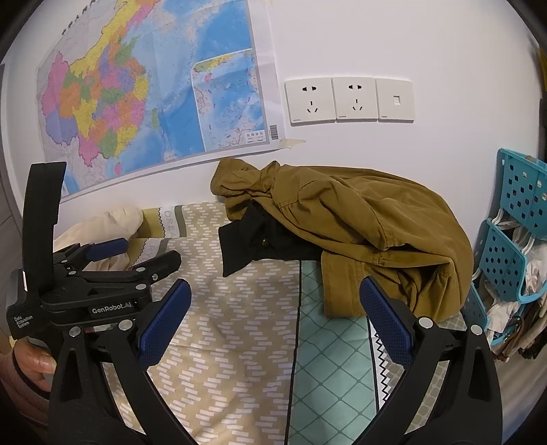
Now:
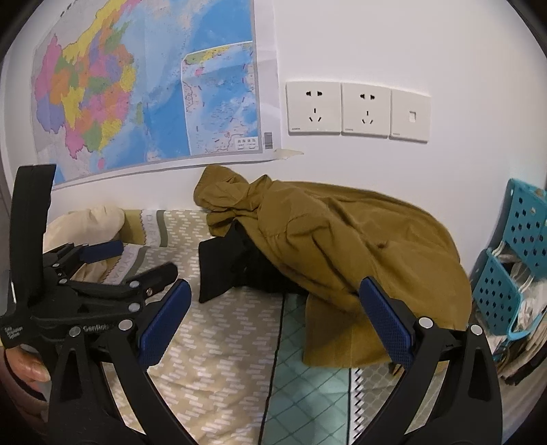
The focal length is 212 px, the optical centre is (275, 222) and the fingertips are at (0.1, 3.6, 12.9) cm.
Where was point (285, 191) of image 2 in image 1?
[293, 169]
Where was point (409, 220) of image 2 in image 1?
[405, 190]
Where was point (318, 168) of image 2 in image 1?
[319, 153]
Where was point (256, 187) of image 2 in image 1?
[267, 171]
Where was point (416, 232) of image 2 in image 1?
[412, 198]
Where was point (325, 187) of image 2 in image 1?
[327, 168]
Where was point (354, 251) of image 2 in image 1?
[356, 204]
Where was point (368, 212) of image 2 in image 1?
[366, 183]
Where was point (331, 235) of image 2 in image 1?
[335, 194]
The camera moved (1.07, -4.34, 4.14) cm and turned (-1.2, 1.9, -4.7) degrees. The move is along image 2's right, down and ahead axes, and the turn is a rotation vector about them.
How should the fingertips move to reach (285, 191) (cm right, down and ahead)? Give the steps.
In image 1: (293, 169)
Lens distortion: small
With the camera's turn undone = (293, 169) rotated by (1.2, -1.9, 4.7) degrees = (290, 166)
Disparity in y = 166 - 191 = -25 px
Pixels from centre = 166 - 222 = -56 px
Depth = (focal length * move down - pixels from centre * move ahead) / disparity = (212 * (-4.34) - (-56) * 4.14) / (-25) = (-920.08 - (-231.84)) / (-25) = -688.24 / (-25) = 27.5 cm
Right of the camera = (x - centre x) * depth / focal length = (285 - 275) * 27.5 / 212 = 1.3 cm
Down from the camera = (y - centre y) * depth / focal length = (191 - 222) * 27.5 / 212 = -4.0 cm
Offset = (right, down, depth) - fingertips = (1.3, -4.0, 27.5) - (0.1, 3.6, 12.9) = (1.2, -7.6, 14.6) cm
Between the fingers? no
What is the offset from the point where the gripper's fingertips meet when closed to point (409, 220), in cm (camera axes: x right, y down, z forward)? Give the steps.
In image 1: (405, 190)
Lens distortion: too large to triangulate
Estimated depth ~ 28.2 cm
Right of the camera ~ 20.8 cm
Down from the camera ~ -0.2 cm
Offset = (right, down, depth) - fingertips = (20.8, -0.2, 28.2) - (0.1, 3.6, 12.9) = (20.7, -3.8, 15.3) cm
Between the fingers? no
